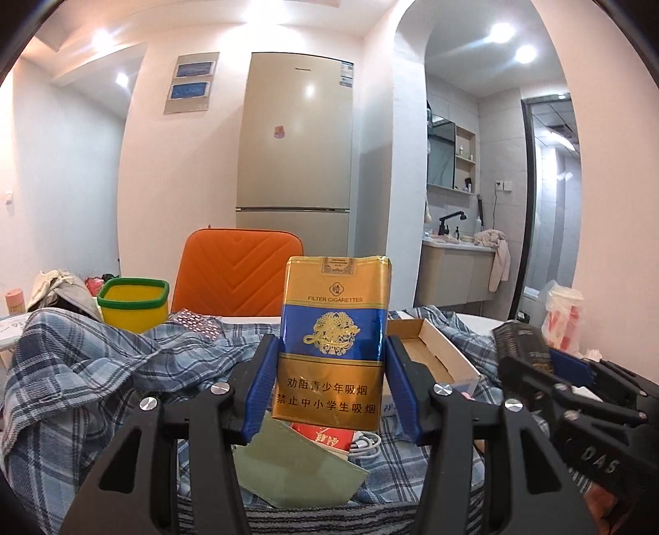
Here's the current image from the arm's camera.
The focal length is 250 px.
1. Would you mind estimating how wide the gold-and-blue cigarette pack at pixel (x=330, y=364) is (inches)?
1.9 in.
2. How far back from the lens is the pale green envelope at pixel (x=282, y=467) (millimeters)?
152 mm.
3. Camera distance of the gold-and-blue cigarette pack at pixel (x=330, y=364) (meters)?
0.109 m.
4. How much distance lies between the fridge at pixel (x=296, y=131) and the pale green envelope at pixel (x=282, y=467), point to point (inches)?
45.9 in.
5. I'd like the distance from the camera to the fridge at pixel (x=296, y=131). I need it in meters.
0.998 m.
